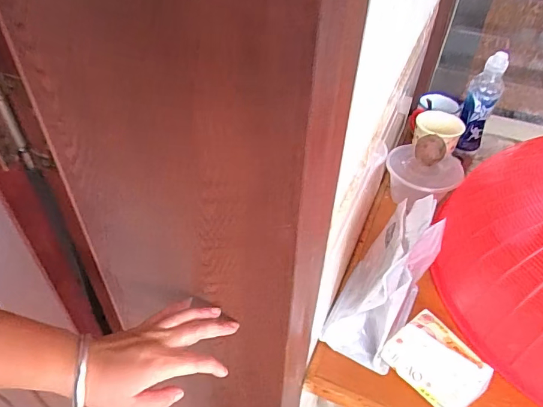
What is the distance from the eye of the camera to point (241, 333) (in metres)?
0.460

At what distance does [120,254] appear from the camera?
46.5 cm

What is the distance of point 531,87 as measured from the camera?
7.030 feet

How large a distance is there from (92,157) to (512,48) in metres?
2.428

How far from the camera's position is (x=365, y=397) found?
58.4 cm

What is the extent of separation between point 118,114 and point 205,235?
0.123 meters

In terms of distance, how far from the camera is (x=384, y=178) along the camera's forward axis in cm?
92.8

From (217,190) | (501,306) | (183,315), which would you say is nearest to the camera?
(217,190)

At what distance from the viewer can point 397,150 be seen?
2.869ft

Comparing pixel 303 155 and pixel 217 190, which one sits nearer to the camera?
pixel 303 155

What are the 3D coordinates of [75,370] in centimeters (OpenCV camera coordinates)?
(-16.8, 14.4, 36.2)

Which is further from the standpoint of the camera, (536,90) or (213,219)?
(536,90)

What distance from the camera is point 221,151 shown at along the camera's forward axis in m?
0.311

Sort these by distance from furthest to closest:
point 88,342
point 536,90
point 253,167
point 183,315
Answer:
point 536,90
point 183,315
point 88,342
point 253,167

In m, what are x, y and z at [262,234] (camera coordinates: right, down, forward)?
(-0.007, 0.025, 0.338)

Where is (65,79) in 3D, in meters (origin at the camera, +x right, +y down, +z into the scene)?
(-0.162, -0.097, 0.330)

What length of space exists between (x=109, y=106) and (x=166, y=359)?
0.737 ft

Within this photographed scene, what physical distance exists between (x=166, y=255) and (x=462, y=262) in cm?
49.1

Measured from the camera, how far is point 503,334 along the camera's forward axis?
60.0 centimetres

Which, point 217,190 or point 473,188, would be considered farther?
point 473,188

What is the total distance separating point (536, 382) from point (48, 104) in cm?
67.6

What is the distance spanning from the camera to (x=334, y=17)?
0.229 m

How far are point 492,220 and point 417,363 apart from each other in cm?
25.4
